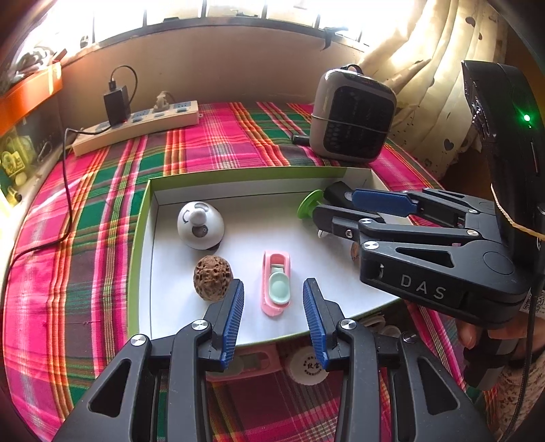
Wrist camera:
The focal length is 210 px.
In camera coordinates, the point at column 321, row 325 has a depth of 78mm.
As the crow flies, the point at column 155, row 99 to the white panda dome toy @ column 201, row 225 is 428mm.
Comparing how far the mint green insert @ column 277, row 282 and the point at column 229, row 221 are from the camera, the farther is the point at column 229, row 221.
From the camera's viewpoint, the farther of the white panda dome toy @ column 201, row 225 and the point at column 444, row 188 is the point at column 444, row 188.
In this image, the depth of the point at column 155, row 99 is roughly 363mm.
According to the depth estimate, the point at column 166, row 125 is 286mm from the camera.
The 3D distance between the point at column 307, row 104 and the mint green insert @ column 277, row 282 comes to 491mm.
